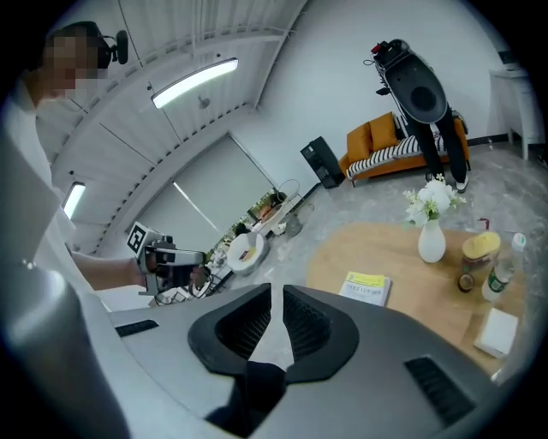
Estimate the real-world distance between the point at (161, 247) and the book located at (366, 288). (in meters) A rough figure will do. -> 0.6 m or so.
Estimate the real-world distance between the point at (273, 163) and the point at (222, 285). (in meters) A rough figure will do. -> 3.1 m or so.
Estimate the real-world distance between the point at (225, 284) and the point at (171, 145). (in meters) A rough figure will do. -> 3.2 m or so.
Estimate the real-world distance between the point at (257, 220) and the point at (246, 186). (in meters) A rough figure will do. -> 0.9 m or so.
